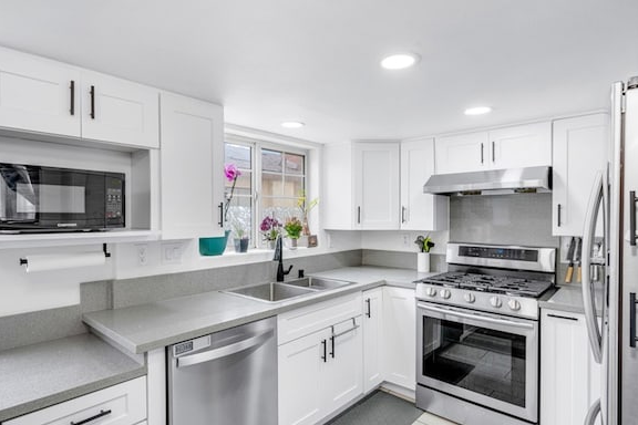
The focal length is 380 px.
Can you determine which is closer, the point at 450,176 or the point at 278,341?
the point at 278,341

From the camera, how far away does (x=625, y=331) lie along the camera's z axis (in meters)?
1.08

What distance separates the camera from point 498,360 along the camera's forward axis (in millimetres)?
2430

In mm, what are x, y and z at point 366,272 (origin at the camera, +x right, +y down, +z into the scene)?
(422, 543, 3373)

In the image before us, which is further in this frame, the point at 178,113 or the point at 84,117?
the point at 178,113

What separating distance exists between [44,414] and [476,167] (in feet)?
9.51

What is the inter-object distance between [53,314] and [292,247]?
1.71m

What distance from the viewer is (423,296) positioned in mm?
2733

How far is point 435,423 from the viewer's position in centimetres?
258

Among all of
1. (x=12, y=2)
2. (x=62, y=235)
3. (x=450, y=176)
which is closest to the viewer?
(x=12, y=2)

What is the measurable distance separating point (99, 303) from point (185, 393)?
75cm

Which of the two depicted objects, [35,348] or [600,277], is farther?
[600,277]

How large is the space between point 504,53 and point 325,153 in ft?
6.88

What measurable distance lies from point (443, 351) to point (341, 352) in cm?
73

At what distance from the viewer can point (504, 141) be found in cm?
278

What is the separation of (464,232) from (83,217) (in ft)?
9.13

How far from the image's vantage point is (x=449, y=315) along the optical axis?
2586 mm

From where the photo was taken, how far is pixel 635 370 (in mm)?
1068

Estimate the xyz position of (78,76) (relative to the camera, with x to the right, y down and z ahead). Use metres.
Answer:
(-1.08, -0.61, 1.68)

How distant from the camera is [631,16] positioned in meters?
1.28

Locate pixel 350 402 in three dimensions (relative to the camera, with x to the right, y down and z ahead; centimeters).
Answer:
(23, 137, 269)

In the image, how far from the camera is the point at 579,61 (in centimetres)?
167

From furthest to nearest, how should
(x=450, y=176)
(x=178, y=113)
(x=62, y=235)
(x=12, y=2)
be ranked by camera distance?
(x=450, y=176) > (x=178, y=113) > (x=62, y=235) > (x=12, y=2)
